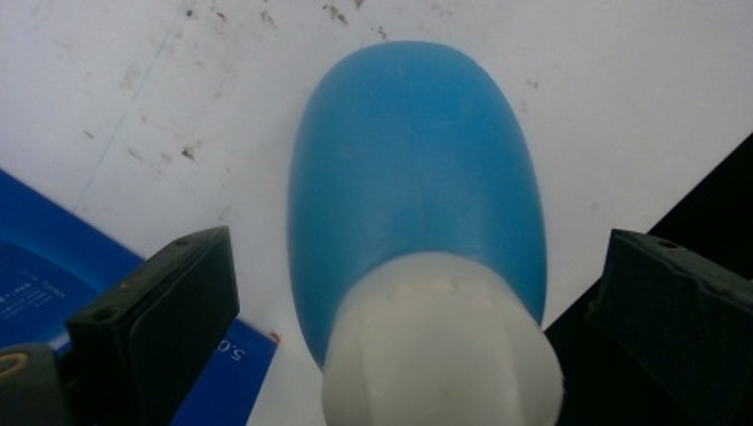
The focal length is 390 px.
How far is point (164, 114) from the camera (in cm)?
22.1
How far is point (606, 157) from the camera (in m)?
0.229
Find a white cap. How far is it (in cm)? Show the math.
Position in the image: (443, 359)
Edges: (331, 339), (546, 339)
Apparent span = 546 − 331 = 215 px
Real span ≈ 2.4 cm
Depth = focal length × real span ÷ apparent span = 390 × 2.4 ÷ 215 = 4.4 cm
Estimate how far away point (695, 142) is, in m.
0.227
